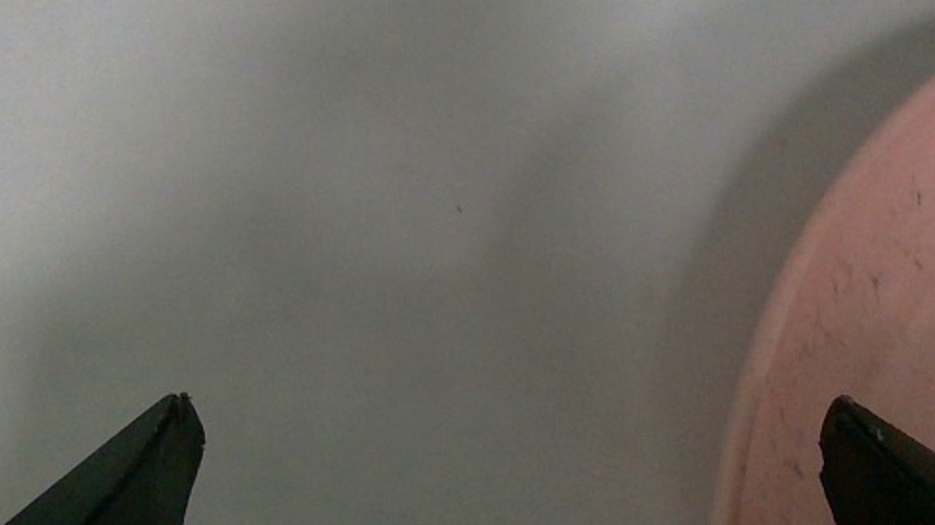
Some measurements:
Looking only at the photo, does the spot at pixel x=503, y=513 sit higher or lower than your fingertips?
Lower.
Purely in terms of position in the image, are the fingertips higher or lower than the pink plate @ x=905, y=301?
Lower.
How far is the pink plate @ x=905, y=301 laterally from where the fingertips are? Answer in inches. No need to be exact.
Right 3 in.
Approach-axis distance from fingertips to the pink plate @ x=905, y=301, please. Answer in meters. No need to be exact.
Approximately 0.03 m.
